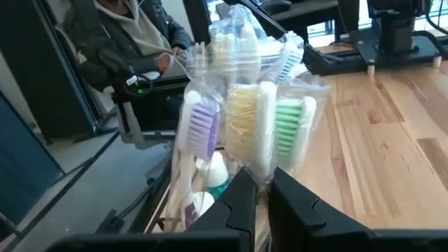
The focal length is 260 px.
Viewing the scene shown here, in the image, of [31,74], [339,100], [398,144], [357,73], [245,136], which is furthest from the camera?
[31,74]

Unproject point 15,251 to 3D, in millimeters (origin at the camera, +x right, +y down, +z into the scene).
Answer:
(-1173, 708, 1503)

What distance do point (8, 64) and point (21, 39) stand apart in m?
0.278

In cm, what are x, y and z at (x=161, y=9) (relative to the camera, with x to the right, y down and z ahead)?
(-34.2, -64.4, 145.5)

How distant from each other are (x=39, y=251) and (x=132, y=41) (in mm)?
1250

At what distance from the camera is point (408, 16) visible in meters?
0.424

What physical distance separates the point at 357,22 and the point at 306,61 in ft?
1.374

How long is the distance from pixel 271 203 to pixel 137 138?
4.373 ft

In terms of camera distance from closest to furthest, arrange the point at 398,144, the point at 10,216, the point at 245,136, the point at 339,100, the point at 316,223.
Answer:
the point at 316,223 < the point at 245,136 < the point at 398,144 < the point at 339,100 < the point at 10,216

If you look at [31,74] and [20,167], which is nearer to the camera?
[20,167]

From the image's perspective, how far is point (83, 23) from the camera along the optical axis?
56.7 cm

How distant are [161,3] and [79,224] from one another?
4.455ft

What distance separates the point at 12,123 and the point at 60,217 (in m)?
0.678

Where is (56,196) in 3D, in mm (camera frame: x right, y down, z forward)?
(-1165, 493, 1839)

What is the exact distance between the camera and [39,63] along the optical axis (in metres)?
2.267

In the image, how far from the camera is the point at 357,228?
0.055 meters

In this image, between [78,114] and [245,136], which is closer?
[245,136]

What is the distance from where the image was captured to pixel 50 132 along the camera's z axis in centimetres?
254.0

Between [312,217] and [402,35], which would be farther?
[402,35]

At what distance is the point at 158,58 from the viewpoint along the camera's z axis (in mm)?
1299

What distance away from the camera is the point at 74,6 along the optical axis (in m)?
0.555

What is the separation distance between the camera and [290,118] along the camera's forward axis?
0.337ft

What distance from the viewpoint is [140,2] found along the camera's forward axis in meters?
1.349
